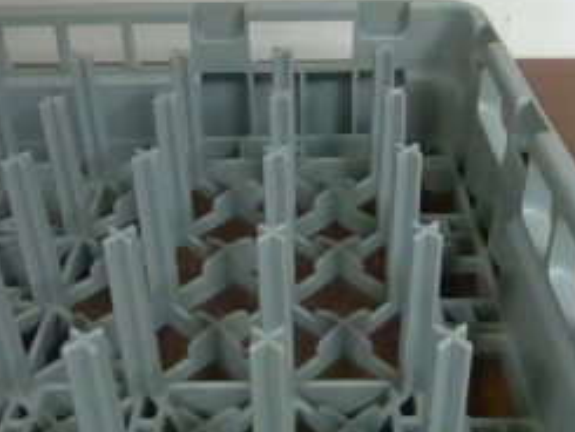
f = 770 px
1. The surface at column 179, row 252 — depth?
about 395 millimetres
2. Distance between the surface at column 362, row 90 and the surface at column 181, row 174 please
about 142 millimetres
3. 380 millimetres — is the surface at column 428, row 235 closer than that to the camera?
yep
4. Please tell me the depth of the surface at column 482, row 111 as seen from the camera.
about 373 millimetres
